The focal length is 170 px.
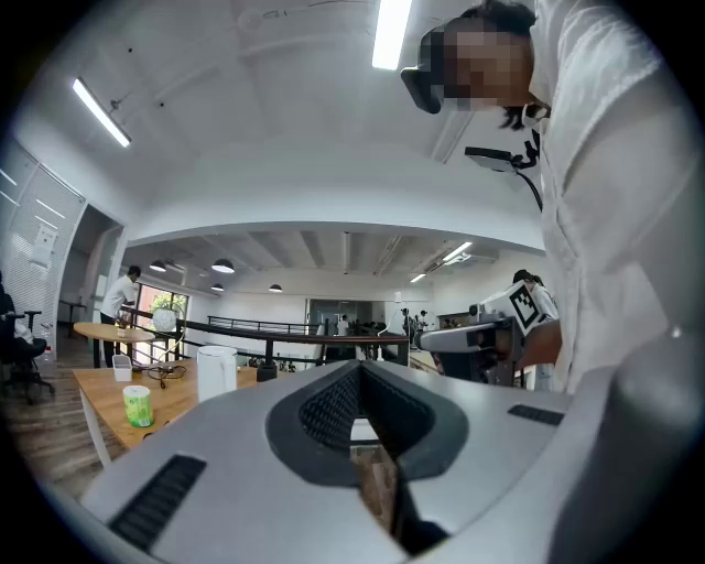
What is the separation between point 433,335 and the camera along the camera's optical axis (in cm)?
20.0

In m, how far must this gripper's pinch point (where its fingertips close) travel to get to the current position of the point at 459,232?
2.289

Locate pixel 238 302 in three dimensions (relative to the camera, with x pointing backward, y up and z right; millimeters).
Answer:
(-7102, -1058, -5569)

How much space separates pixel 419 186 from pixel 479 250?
3.436 meters

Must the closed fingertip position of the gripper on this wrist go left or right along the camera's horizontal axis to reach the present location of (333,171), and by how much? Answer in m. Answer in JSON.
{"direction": "left", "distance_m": 0.267}

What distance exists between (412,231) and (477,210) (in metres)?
1.134

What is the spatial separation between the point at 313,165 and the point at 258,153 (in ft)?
3.346

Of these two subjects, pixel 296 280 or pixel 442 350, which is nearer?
pixel 442 350

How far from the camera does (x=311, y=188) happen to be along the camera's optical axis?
187.1cm

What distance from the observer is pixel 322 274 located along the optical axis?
725.8cm

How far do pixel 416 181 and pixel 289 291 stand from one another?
21.519 ft

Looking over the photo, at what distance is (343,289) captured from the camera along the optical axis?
283.72 inches

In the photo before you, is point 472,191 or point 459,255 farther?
point 459,255

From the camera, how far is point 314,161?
195.7 cm

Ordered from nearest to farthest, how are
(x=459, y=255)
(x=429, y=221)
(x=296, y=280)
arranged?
(x=429, y=221)
(x=459, y=255)
(x=296, y=280)

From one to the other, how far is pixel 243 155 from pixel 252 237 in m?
3.056

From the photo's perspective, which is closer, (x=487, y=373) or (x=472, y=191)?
(x=487, y=373)

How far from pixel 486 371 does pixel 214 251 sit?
7533 millimetres

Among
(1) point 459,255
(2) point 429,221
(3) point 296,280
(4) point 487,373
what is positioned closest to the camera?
(4) point 487,373

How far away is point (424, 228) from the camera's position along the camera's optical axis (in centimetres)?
183.4

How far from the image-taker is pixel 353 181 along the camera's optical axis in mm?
1916

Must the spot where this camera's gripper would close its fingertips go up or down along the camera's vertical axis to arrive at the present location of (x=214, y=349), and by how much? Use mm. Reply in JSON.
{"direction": "down", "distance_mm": 184}

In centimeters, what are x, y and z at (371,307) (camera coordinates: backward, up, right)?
(-717.7, -119.8, 82.3)

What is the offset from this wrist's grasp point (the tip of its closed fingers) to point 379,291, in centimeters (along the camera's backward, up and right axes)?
(-713.0, -42.0, 116.1)

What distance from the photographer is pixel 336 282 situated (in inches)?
284.77

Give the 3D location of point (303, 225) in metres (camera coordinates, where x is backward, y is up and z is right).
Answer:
(-1.845, 0.651, -0.580)

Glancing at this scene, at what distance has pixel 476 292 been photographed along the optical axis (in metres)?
4.801
